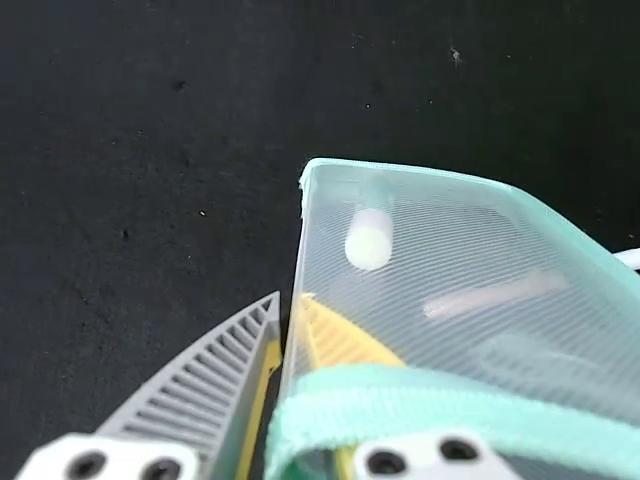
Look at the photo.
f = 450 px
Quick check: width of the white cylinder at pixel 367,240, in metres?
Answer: About 0.022 m
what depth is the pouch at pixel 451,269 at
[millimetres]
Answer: About 201 mm
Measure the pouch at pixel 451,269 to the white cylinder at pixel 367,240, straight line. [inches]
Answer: About 1.5 in
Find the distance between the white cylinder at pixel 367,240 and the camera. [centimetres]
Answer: About 21.0 cm
